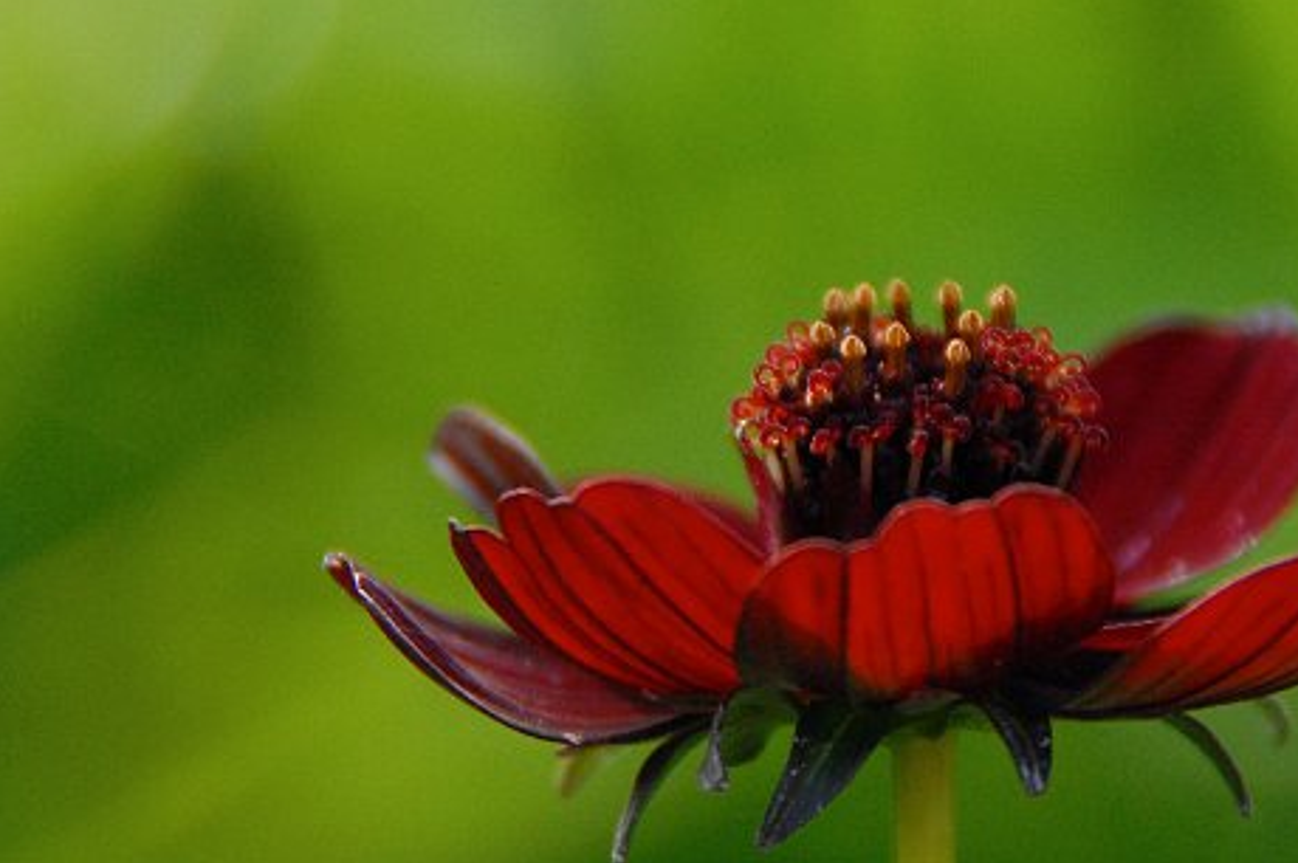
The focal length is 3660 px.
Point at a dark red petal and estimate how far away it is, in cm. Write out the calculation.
Location: (929, 599)
Opposite edges: (737, 647), (1107, 554)
Apparent size = √((1107 - 737)² + (647 - 554)²) = 382 px
Physical size ≈ 1.2 cm
Depth = focal length × physical size / apparent size = 3660 × 1.2 / 382 = 11.5 cm
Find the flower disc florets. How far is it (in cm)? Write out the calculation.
Location: (910, 410)
Opposite edges: (735, 430), (1093, 387)
Apparent size = √((1093 - 735)² + (430 - 387)²) = 361 px
Physical size ≈ 1.4 cm
Depth = focal length × physical size / apparent size = 3660 × 1.4 / 361 = 14.2 cm
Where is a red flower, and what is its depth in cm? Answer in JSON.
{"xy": [938, 545], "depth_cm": 11.9}
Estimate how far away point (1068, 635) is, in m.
0.125
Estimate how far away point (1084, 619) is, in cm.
12.4
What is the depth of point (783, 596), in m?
0.118
